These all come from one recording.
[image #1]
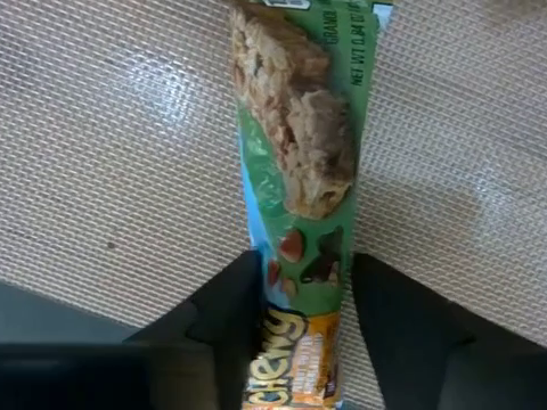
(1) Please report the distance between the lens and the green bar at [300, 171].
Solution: 9 cm
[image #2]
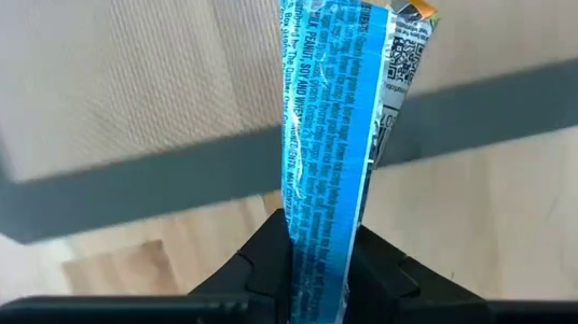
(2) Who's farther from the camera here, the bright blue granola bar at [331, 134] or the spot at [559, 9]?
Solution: the spot at [559, 9]
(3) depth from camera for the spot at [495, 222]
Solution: 15 cm
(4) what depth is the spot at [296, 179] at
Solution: 8 cm
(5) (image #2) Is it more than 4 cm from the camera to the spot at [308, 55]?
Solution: yes
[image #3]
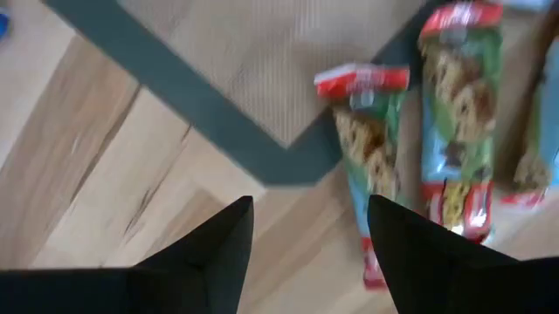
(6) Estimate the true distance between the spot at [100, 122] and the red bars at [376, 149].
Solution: 15 cm
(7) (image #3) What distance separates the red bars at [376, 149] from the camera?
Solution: 14 cm
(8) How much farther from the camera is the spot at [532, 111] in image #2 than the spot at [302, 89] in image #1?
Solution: 6 cm
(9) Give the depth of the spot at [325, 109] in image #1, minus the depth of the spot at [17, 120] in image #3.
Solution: -8 cm
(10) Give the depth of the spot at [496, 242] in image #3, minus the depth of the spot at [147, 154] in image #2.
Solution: 3 cm
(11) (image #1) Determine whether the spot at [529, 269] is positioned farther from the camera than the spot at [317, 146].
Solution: yes
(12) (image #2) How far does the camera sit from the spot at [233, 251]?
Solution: 15 cm
